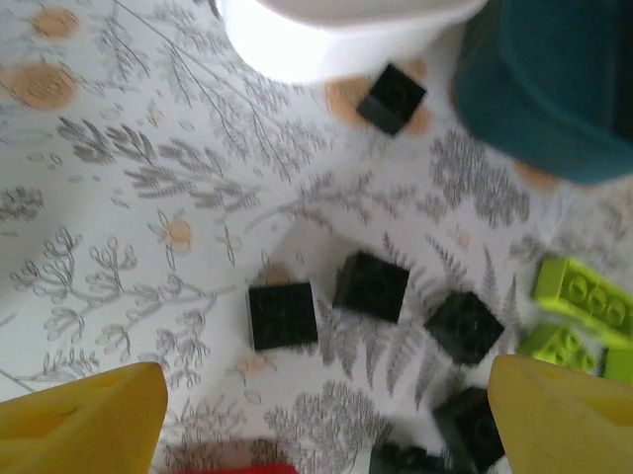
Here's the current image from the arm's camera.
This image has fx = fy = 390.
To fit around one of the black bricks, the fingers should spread 31 mm.
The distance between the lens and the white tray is 191 mm.
